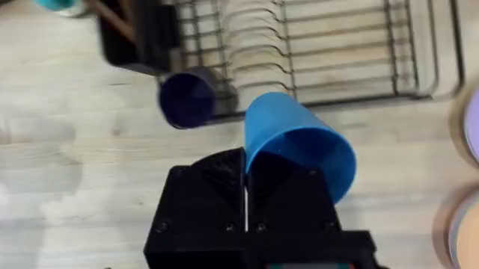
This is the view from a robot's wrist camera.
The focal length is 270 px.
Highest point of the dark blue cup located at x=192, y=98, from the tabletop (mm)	111
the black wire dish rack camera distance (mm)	450
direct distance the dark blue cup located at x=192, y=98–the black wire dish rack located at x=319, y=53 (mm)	220
